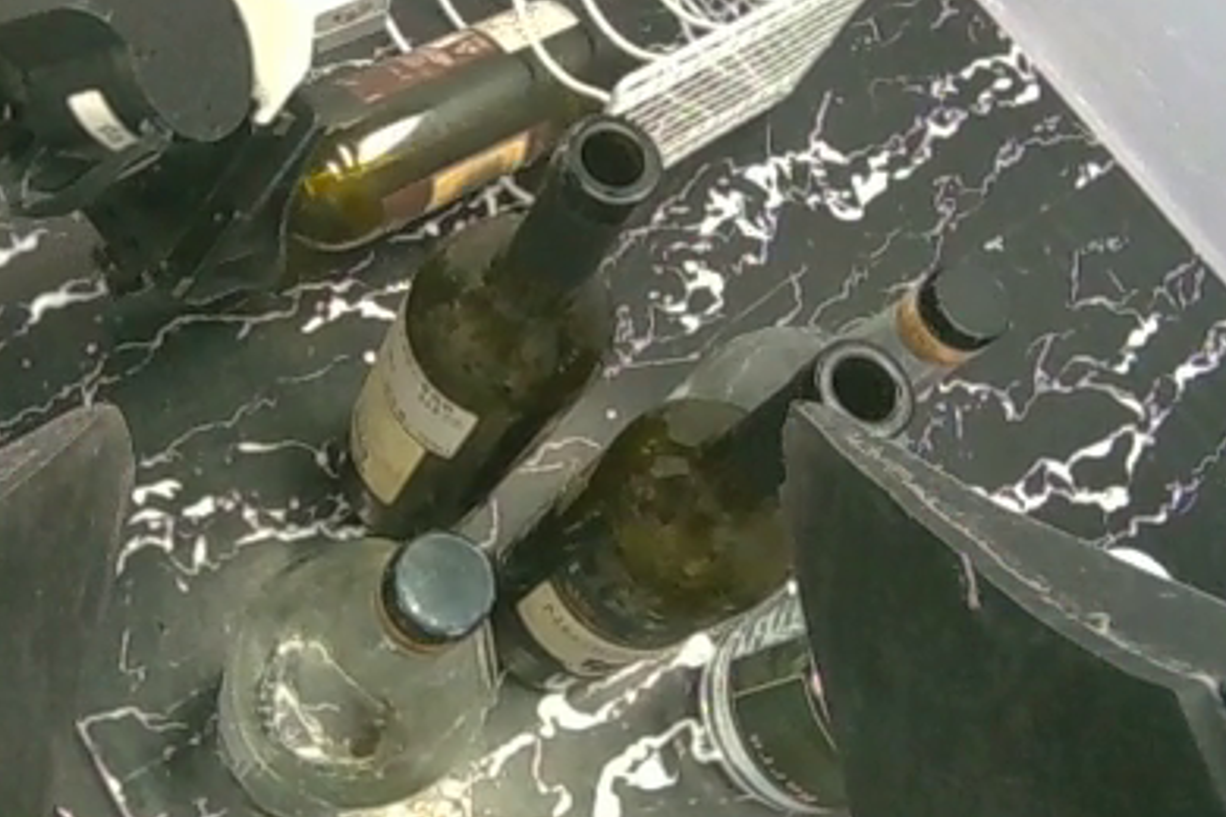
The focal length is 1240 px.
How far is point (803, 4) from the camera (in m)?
0.600
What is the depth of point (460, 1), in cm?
72.8
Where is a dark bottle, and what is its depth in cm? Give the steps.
Location: (661, 542)
Edges: (651, 412), (749, 609)
Size in the image = √((749 - 651)² + (609 - 412)²) = 220 px
Real size ≈ 7.1 cm
Distance = focal length · real size / size in the image = 1240 · 7.1 / 220 = 40.0 cm
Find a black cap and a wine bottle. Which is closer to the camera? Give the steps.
Black cap: pixel (438, 576), depth ≈ 31.4 cm
Wine bottle: pixel (422, 127), depth ≈ 56.7 cm
Depths: 31.4 < 56.7
Answer: black cap
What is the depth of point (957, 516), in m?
0.106
